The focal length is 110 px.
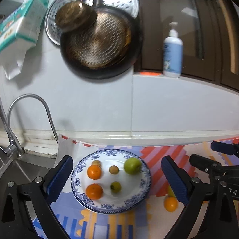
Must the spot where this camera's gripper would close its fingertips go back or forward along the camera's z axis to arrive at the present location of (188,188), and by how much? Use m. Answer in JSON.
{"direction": "back", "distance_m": 0.072}

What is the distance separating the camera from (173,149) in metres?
0.369

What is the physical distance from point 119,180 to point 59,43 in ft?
1.377

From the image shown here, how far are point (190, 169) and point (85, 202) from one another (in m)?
0.325

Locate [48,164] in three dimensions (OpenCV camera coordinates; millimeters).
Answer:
(-260, 162, 330)

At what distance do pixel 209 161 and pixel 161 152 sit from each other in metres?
0.276

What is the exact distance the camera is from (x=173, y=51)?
263mm

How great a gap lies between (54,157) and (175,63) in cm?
52.7

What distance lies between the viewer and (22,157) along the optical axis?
13.34 inches

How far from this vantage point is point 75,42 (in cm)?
21.8

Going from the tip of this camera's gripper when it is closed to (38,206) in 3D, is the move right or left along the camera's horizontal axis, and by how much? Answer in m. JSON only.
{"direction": "left", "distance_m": 0.043}

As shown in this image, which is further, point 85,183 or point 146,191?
point 85,183

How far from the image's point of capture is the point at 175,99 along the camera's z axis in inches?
12.82

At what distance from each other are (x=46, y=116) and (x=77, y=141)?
15.9 cm

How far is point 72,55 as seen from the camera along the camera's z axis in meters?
0.237

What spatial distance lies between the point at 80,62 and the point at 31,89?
23.9cm

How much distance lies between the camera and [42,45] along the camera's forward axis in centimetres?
24.7

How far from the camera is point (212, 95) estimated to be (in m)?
0.305

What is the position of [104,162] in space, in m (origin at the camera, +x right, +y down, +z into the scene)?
(-0.048, 0.134, 0.332)

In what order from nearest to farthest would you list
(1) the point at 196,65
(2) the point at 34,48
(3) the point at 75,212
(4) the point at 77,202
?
(3) the point at 75,212, (4) the point at 77,202, (2) the point at 34,48, (1) the point at 196,65

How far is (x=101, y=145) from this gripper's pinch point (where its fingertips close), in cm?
27.7

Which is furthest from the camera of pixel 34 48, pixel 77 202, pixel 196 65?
pixel 196 65

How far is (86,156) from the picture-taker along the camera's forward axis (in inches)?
13.50

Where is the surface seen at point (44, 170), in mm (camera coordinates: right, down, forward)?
(-267, 179, 305)

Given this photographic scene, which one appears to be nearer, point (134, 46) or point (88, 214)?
point (88, 214)

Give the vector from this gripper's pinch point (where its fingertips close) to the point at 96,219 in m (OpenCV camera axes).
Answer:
(-0.046, 0.177, 0.044)

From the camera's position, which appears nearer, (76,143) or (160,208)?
(160,208)
